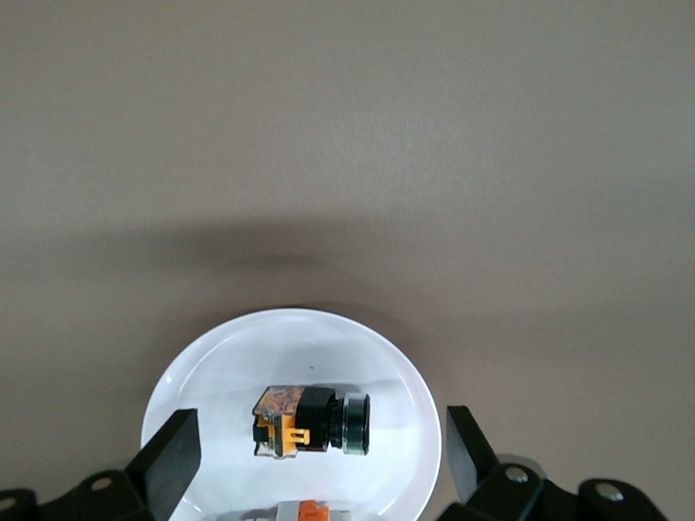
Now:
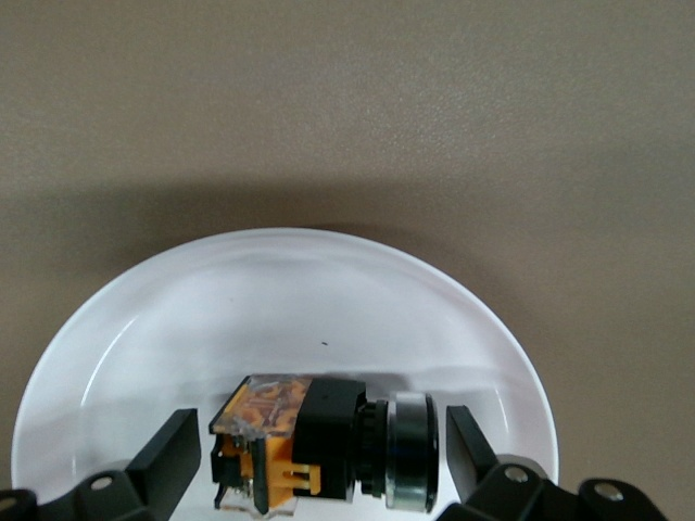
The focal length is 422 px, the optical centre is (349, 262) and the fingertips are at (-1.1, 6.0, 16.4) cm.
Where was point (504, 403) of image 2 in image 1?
[413, 398]
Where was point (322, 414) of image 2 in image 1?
[310, 405]
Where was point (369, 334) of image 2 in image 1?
[336, 362]
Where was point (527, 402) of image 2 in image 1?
[423, 398]
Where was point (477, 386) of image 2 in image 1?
[398, 390]
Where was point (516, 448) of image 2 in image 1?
[420, 424]
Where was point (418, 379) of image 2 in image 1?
[364, 386]
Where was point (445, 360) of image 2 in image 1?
[379, 377]
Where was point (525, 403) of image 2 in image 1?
[422, 398]
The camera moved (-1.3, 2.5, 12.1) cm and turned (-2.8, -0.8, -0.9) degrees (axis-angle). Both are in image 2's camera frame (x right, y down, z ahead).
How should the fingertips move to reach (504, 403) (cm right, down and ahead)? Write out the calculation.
In image 1: (413, 398)
Lens distortion: small
Without the rotation = (413, 398) rotated by (2.8, 0.8, 0.9) degrees = (416, 377)
Parallax in x = 416 − 504 = -88 px
Pixels from centre = 416 − 349 = 67 px
Depth = (focal length × move right − pixels from centre × move ahead) ÷ parallax = (422 × (-1.3) − 67 × 12.1) ÷ (-88) = (-548.6 − 810.7) ÷ (-88) = -1359.3 ÷ (-88) = 15.4 cm
Right of the camera = (x − centre x) × depth ÷ focal length = (504 − 349) × 15.4 ÷ 422 = 5.7 cm
Down from the camera = (y − centre y) × depth ÷ focal length = (403 − 262) × 15.4 ÷ 422 = 5.1 cm
Offset = (right, down, depth) − fingertips = (5.7, 5.1, 15.4) − (-1.1, 6.0, 16.4) = (6.8, -0.9, -1.0) cm
Would closing now pinch that exact spot? no
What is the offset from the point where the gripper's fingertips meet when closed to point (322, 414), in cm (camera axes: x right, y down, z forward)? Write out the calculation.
In image 1: (310, 405)
Lens distortion: small, but the parallax is too slight for a reliable depth
Depth ≈ 12.6 cm
Right of the camera = (x − centre x) × depth ÷ focal length = (322 − 349) × 12.6 ÷ 422 = -0.8 cm
Down from the camera = (y − centre y) × depth ÷ focal length = (414 − 262) × 12.6 ÷ 422 = 4.5 cm
Offset = (right, down, depth) − fingertips = (-0.8, 4.5, 12.6) − (-1.1, 6.0, 16.4) = (0.3, -1.5, -3.8) cm
Would closing now pinch that exact spot? no
